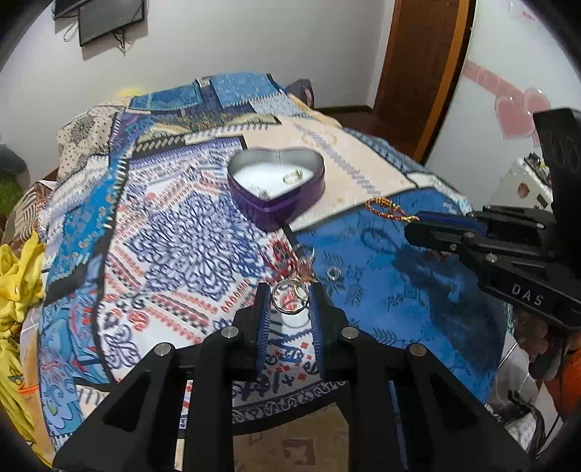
The z-distance from the camera to the spot at column 264, row 244 is 192 mm.
The picture puts the spot at column 326, row 51 at a depth of 1272 mm.
The range from the camera to the spot at column 390, row 293 is 158 mm.
